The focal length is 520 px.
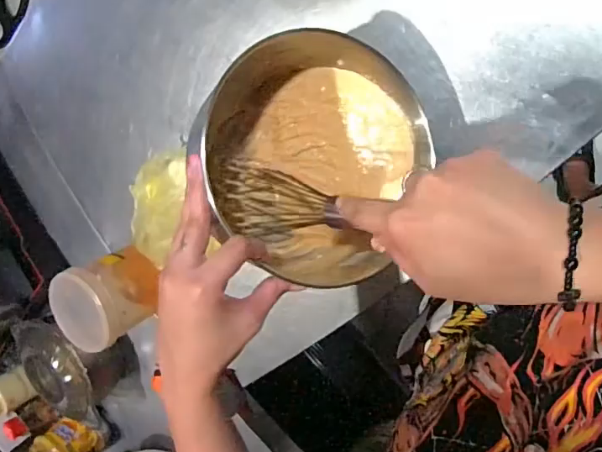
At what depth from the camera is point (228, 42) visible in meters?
0.542

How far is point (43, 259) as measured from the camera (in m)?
0.792

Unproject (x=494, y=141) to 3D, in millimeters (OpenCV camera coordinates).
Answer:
(193, -82, 486)

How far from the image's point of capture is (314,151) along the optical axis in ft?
1.609

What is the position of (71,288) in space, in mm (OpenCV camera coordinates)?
(-272, 79, 567)

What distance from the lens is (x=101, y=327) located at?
559 mm

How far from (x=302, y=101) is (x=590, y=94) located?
28.5 centimetres

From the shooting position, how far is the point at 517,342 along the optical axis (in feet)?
1.161

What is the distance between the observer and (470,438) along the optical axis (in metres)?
0.296

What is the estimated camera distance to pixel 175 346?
35.3 cm

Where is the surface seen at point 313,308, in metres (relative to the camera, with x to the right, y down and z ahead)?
(0.014, 0.097, 0.601)

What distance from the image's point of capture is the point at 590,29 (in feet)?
1.360

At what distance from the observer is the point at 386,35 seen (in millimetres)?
499

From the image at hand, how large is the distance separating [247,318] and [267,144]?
21.2 cm

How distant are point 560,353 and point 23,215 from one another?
80.6 cm
